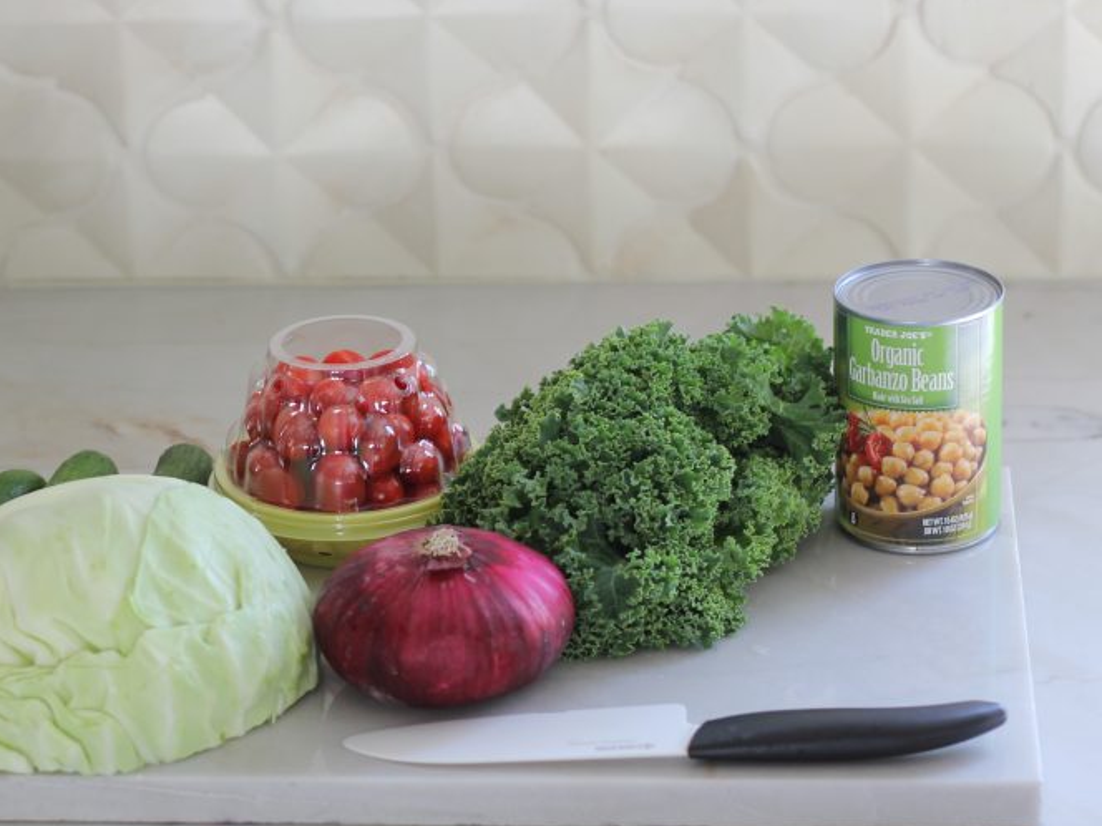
From the white ceramic knife @ column 682, row 737 to the clear plastic tomato container @ column 341, row 438 it is 0.24 m.
From the red onion @ column 442, row 614 to the kale bunch @ column 663, row 473 it is 0.13 m.
From the surface at column 279, row 123 to the surface at column 1074, row 163 it is 0.44 m.
From the surface at column 1059, row 100 to the surface at column 218, row 261 it is 0.48 m.
The range from the camera to the kale bunch is 1.42 m.
